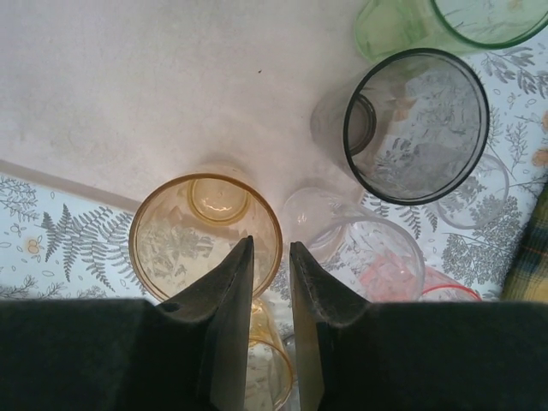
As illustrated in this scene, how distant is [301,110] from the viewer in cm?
30.7

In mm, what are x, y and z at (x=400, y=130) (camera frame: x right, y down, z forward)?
(120, -71, 323)

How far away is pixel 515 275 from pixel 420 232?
115 mm

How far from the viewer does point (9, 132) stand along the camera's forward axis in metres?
0.286

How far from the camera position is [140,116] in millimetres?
294

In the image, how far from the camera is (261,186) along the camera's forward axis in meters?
0.321

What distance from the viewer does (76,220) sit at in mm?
313

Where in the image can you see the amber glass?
[205, 231]

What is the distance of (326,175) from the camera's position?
325mm

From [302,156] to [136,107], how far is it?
0.154 m

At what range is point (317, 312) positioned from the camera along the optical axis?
0.072 meters

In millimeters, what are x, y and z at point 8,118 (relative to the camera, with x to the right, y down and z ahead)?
(-227, -73, 283)

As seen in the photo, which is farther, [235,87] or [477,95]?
[235,87]

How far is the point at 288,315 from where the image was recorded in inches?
14.24

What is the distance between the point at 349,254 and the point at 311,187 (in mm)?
85

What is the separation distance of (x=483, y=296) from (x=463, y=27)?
29.7cm

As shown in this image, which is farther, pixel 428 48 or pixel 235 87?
pixel 235 87
